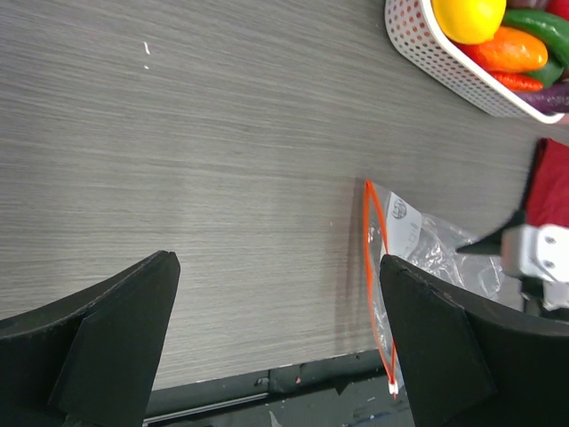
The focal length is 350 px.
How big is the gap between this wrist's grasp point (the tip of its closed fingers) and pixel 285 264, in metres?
0.264

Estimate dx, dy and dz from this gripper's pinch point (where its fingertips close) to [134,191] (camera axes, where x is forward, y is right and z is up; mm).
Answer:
(178, -138, 41)

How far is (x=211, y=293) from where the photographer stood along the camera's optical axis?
369 mm

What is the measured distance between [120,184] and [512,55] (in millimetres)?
453

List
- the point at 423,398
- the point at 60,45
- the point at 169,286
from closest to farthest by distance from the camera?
the point at 423,398
the point at 169,286
the point at 60,45

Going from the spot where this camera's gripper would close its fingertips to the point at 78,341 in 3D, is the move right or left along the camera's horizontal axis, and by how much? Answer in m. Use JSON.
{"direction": "left", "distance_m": 0.043}

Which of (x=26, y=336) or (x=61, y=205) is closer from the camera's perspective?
(x=26, y=336)

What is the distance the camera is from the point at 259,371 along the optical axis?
40.4 centimetres

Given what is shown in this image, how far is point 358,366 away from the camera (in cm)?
48.9

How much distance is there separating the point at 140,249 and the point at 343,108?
0.287m

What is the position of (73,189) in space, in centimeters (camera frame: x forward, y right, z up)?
(30.3, -18.6, 2.3)

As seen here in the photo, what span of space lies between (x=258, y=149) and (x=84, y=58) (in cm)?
17.9

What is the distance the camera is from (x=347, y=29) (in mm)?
429

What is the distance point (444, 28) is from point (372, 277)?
0.307 metres

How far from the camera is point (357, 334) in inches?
18.55

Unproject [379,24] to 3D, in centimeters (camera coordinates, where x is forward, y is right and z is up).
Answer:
(45.2, 12.2, 24.9)

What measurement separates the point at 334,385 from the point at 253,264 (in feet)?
0.689

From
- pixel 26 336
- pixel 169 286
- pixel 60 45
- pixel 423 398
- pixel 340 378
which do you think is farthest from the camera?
pixel 340 378

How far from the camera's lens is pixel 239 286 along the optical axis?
384 mm

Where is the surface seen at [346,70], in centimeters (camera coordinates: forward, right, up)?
(43.3, 7.6, 18.0)

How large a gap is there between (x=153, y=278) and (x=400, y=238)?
0.384 metres

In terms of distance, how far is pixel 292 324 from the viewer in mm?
421

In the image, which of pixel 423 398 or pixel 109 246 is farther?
pixel 109 246

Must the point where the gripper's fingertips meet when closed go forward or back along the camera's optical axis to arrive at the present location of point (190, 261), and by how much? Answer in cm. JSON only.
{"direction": "forward", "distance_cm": 20.8}

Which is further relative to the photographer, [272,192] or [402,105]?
[402,105]

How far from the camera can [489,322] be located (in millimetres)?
72

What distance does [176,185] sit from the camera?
34.5cm
